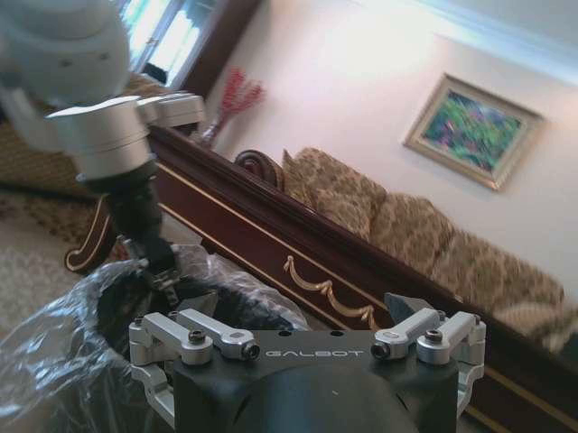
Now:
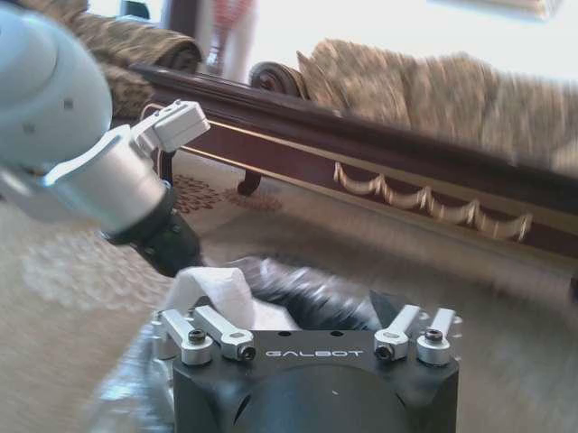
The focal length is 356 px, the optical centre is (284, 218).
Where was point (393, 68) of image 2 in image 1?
[366, 193]
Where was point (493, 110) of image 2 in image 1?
[444, 258]
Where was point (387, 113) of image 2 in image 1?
[351, 230]
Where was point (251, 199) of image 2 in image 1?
hidden
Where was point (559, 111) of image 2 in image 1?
[499, 277]
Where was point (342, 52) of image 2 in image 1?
[324, 164]
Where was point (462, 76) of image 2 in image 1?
[424, 219]
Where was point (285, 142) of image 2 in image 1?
[248, 221]
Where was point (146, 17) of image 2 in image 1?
[163, 82]
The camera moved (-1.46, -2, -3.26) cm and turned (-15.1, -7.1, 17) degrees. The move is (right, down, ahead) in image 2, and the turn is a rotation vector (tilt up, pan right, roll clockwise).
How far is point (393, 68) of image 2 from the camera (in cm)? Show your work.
Match in image 1: (366, 193)
Lens distortion: small
Corrected for the turn = (366, 193) rotated by (15.1, 7.1, -17) degrees = (394, 60)
Disparity in y = 60 - 68 = -8 px, too small to triangulate
Estimated depth ≈ 237.4 cm
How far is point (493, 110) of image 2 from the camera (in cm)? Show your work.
Match in image 1: (444, 258)
Lens distortion: small
Corrected for the turn = (444, 258) rotated by (15.1, 7.1, -17) degrees = (495, 104)
Disparity in y = 104 - 110 = -6 px, too small to triangulate
Estimated depth ≈ 224.3 cm
